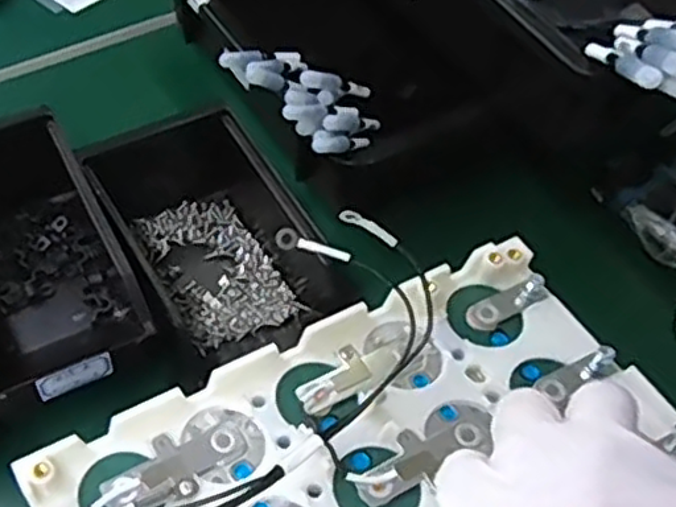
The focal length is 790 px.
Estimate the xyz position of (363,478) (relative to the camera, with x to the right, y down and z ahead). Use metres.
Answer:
(0.009, 0.084, 0.290)

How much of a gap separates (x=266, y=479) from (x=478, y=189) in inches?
14.80

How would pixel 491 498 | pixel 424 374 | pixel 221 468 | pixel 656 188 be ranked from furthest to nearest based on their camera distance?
pixel 656 188 → pixel 424 374 → pixel 221 468 → pixel 491 498

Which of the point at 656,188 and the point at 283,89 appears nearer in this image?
the point at 283,89

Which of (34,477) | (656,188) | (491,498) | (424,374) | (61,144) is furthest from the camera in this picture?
(656,188)

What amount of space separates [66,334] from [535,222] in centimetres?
34.1

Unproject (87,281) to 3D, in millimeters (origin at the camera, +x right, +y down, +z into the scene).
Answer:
(-163, 19, 494)

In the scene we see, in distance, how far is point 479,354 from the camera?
33.4cm

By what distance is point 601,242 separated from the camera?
1.902 ft

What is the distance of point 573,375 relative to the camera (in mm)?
333

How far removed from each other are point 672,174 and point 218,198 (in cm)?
30.6

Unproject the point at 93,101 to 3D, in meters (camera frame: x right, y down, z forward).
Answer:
(-0.192, -0.118, 0.605)

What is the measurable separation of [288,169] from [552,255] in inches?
7.85

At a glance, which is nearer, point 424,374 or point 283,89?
point 424,374

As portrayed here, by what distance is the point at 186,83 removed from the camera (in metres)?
0.610

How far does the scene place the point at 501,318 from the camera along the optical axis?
1.133 ft

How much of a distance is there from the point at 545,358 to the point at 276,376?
0.113 metres

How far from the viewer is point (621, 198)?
0.572 m

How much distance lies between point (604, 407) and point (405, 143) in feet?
0.978

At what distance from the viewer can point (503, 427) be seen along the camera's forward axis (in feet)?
0.838

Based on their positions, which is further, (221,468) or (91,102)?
(91,102)

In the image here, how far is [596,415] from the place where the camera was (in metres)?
0.248

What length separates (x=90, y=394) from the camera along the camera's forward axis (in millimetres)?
438
